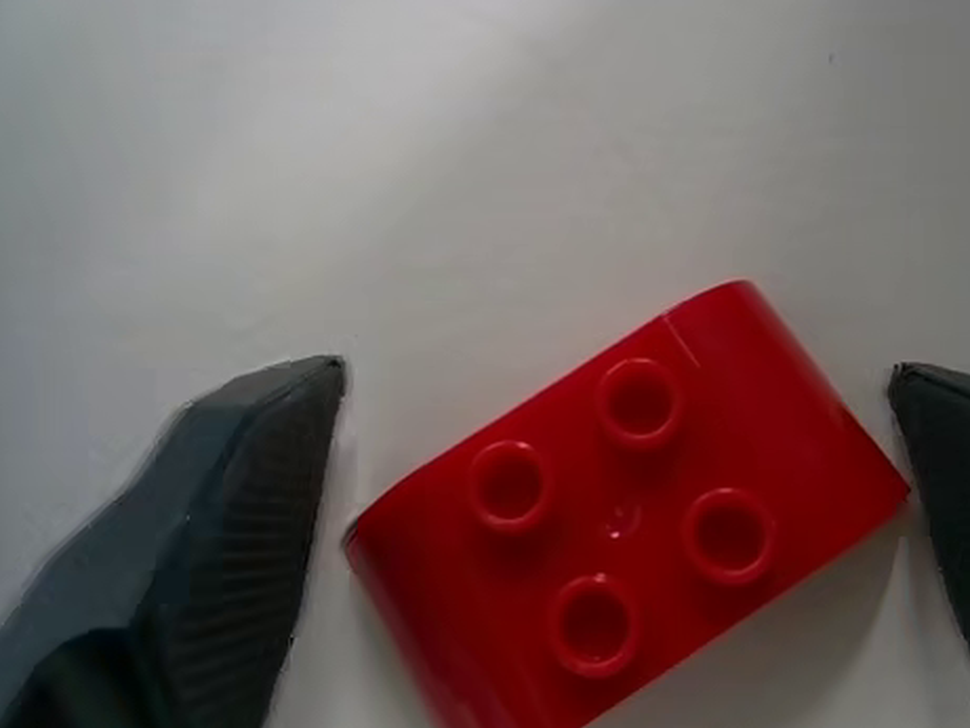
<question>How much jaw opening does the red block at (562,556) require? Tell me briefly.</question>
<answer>In reality, the red block at (562,556) is 3.0 centimetres wide.</answer>
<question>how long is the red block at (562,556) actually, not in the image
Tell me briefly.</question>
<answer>Along its longest axis, the red block at (562,556) measures 5.7 centimetres.</answer>
